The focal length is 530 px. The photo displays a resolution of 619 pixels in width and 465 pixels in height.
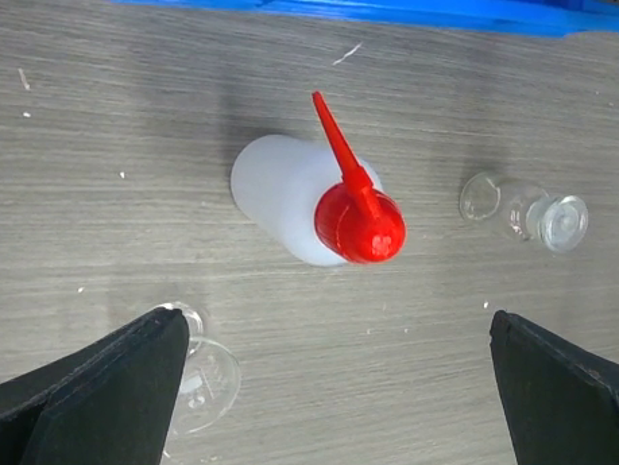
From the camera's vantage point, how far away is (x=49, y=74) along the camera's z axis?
0.290m

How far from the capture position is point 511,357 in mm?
126

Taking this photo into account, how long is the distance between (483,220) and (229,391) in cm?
22.5

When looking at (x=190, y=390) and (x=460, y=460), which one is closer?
(x=190, y=390)

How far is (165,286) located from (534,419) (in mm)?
268

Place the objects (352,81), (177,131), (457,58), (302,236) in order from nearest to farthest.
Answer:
(302,236) → (177,131) → (352,81) → (457,58)

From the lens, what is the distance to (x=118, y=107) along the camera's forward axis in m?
0.306

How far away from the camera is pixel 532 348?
0.113 metres

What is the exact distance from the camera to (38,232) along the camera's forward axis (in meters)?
0.307

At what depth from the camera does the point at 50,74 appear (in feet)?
0.953

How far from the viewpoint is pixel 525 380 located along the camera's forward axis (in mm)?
118

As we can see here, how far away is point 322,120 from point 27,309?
216 mm

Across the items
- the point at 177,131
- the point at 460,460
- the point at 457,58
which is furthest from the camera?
the point at 460,460

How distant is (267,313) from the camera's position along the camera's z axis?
14.59 inches

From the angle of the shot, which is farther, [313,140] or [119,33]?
[313,140]

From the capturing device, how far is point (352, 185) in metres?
0.212

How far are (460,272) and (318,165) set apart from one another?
0.222m

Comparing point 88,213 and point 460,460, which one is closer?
point 88,213

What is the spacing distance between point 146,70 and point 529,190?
0.843ft

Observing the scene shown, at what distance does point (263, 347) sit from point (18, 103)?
210mm

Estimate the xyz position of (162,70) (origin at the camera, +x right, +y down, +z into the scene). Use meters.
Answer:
(-0.083, -0.092, 0.310)

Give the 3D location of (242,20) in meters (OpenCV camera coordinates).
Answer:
(-0.039, -0.124, 0.318)

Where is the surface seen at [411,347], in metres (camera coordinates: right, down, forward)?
(0.084, 0.094, 0.427)
